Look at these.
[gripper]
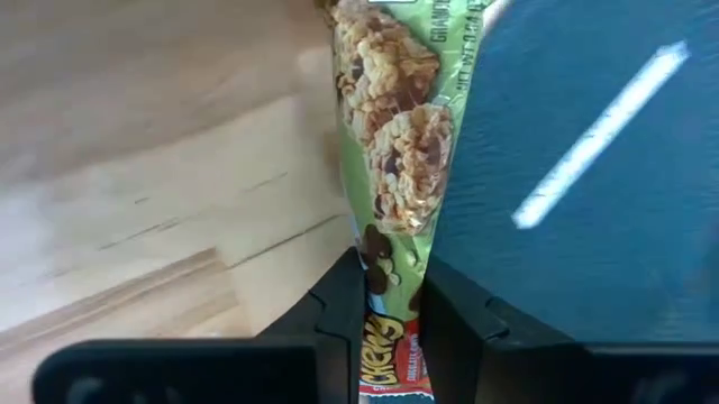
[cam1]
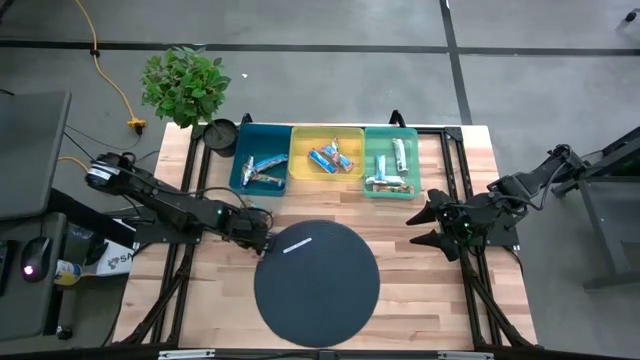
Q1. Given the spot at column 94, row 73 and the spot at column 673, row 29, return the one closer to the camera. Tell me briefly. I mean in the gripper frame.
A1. The spot at column 94, row 73 sits closer.

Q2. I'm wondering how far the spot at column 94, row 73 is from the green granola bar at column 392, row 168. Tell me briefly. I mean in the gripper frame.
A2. About 7.2 cm apart.

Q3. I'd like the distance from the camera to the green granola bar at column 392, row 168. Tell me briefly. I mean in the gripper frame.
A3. Depth: 7.9 cm.

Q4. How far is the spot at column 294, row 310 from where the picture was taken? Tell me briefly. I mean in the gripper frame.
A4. That's 6.7 cm.

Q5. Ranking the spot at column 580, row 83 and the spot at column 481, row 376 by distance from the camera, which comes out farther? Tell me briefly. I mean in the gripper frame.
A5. The spot at column 580, row 83 sits farther back.

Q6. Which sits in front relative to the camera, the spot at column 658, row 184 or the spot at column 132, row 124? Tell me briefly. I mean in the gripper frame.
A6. The spot at column 132, row 124, it seems.

